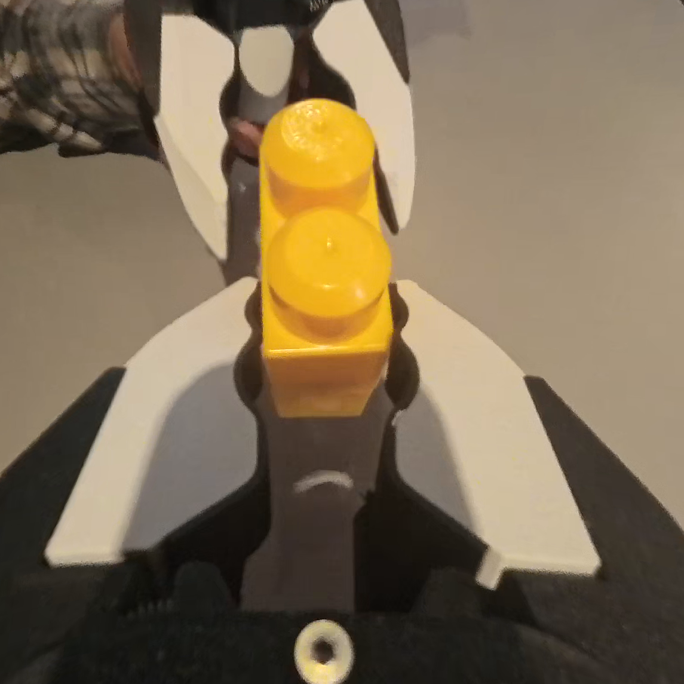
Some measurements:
What's the distance to the yellow block @ column 322, row 294 from the camera position, in cm?
=> The camera sees the yellow block @ column 322, row 294 at a depth of 9.5 cm.
What's the camera depth reading for the surface at column 93, row 160, in cm?
=> The picture puts the surface at column 93, row 160 at a depth of 32.2 cm.
Say the depth of the surface at column 423, row 18. Measure in cm.
=> The surface at column 423, row 18 appears at a camera distance of 39.0 cm.
closer one? the surface at column 554, row 638 / the surface at column 46, row 74
=> Looking at the surface at column 554, row 638 and the surface at column 46, row 74, what sits nearer the lens is the surface at column 554, row 638.
